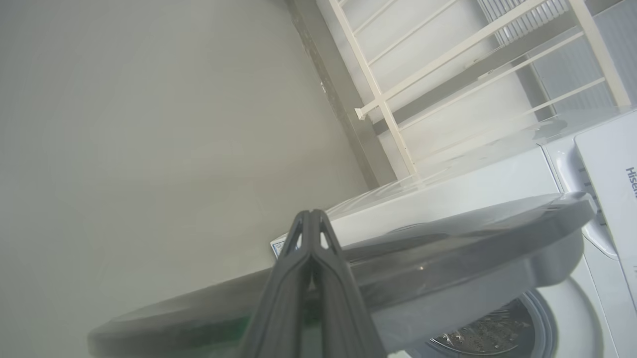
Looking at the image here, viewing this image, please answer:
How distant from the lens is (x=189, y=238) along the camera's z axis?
564mm

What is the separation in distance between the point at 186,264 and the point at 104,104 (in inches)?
16.16

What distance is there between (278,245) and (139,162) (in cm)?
41.1

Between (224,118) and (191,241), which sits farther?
(224,118)

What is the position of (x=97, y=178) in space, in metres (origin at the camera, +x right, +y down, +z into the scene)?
(-0.453, 0.010, 0.484)

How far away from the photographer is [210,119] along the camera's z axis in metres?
0.71

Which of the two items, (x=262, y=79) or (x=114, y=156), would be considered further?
(x=262, y=79)

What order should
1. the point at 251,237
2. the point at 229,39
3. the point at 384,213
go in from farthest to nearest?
1. the point at 229,39
2. the point at 251,237
3. the point at 384,213

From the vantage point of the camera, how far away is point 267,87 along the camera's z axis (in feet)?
2.97

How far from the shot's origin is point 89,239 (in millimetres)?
443

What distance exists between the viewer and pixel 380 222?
403 millimetres

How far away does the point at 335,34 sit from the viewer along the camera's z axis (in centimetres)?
110.3

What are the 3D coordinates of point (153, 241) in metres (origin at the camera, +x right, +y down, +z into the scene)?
(-0.353, 0.147, 0.514)

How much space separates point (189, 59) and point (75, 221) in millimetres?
521

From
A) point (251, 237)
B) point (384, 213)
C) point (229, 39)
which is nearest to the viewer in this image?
point (384, 213)

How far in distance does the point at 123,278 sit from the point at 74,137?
12.00 inches

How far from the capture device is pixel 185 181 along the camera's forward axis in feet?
1.98

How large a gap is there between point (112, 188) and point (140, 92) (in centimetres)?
25.7

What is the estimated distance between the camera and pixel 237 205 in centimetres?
67.7

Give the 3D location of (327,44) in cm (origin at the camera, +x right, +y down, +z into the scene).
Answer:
(4.4, -58.7, 109.9)

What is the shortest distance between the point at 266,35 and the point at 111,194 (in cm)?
83.1

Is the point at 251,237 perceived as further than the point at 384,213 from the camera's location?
Yes

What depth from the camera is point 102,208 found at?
473mm
